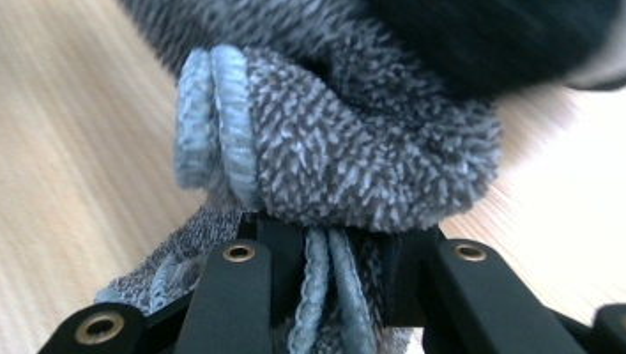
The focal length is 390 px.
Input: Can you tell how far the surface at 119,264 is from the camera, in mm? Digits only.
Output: 139
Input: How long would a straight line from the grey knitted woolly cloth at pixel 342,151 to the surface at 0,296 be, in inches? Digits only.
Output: 5.2
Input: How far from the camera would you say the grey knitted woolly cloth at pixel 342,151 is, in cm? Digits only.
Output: 7.8
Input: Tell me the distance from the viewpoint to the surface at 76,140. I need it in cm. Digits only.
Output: 16.0
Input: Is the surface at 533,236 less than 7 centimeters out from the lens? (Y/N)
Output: N.
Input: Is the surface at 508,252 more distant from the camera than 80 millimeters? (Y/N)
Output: Y.
